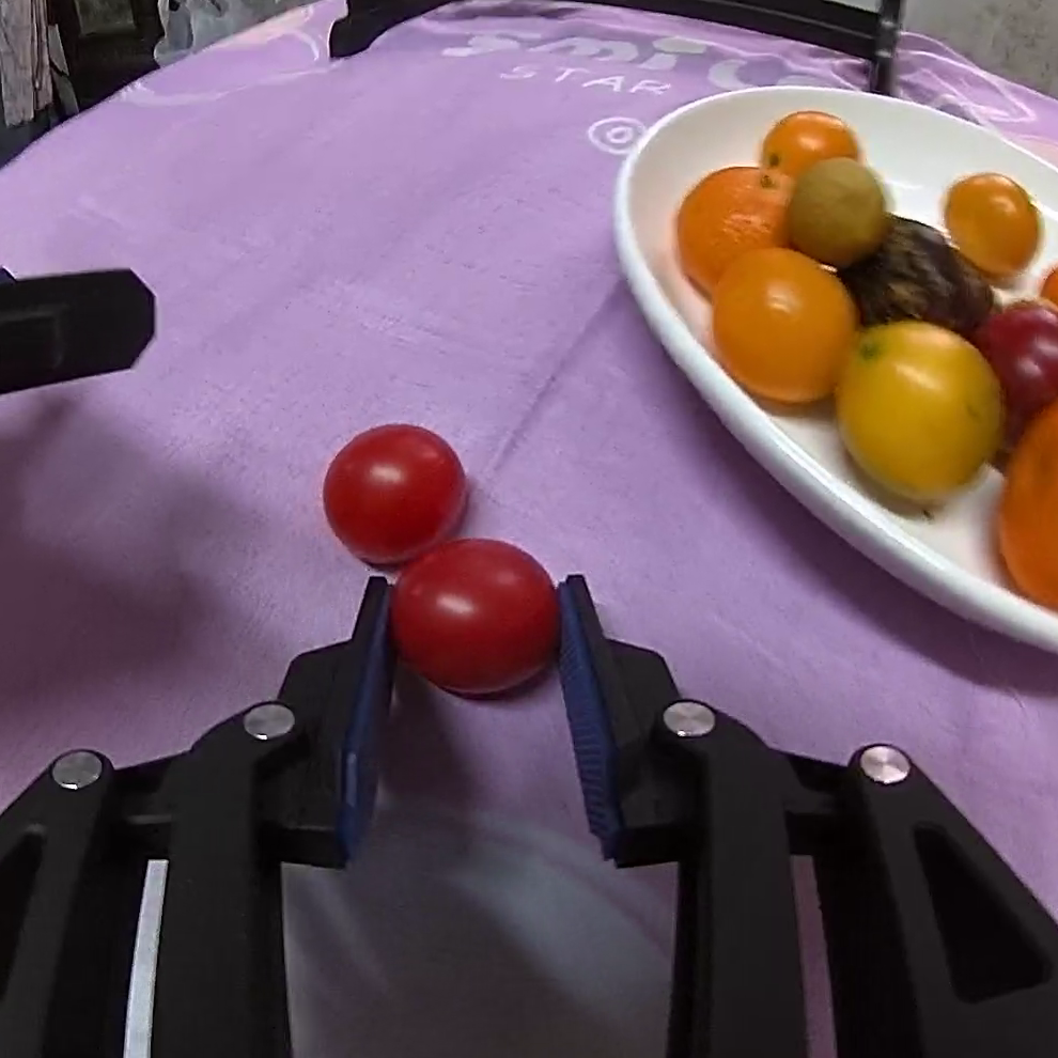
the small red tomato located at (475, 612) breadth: 1 in
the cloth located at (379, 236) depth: 9 in
